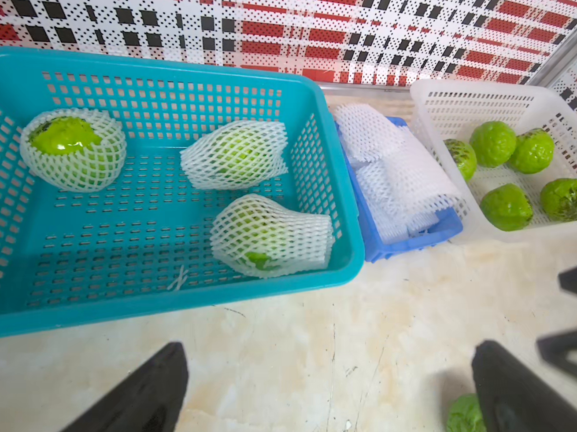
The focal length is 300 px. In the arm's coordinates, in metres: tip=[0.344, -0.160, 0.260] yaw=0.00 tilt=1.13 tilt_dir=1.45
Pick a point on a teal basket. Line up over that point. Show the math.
Teal basket: pixel (23, 256)
Going straight down, the gripper lands at: (264, 406)
Gap right in the picture ≈ -0.248 m
Gap up in the picture ≈ 0.109 m
Picture right, in the arm's axes = (cos(yaw), sin(yaw)) = (cos(0.00), sin(0.00)) = (1.000, 0.000)
Picture up, in the arm's axes = (-sin(yaw), cos(yaw)) = (0.000, 1.000)
Move = gap right × picture right + gap up × picture up = -0.248 × (1.000, 0.000) + 0.109 × (0.000, 1.000) = (-0.248, 0.109) m
New position = tip + move = (0.344, -0.160) + (-0.248, 0.109) = (0.096, -0.051) m
Length of the move = √((-0.248)² + 0.109²) = 0.271 m
Lined up already (within 0.02 m)? 0.271 ≥ 0.02, so no
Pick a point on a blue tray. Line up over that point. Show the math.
Blue tray: pixel (446, 229)
Going straight down, the gripper lands at: (264, 406)
Gap right in the picture ≈ 0.218 m
Gap up in the picture ≈ 0.188 m
Picture right, in the arm's axes = (cos(yaw), sin(yaw)) = (cos(0.00), sin(0.00)) = (1.000, 0.000)
Picture up, in the arm's axes = (-sin(yaw), cos(yaw)) = (0.000, 1.000)
Move = gap right × picture right + gap up × picture up = 0.218 × (1.000, 0.000) + 0.188 × (0.000, 1.000) = (0.218, 0.188) m
New position = tip + move = (0.344, -0.160) + (0.218, 0.188) = (0.562, 0.028) m
Length of the move = √(0.218² + 0.188²) = 0.288 m
Lined up already (within 0.02 m)? 0.288 ≥ 0.02, so no
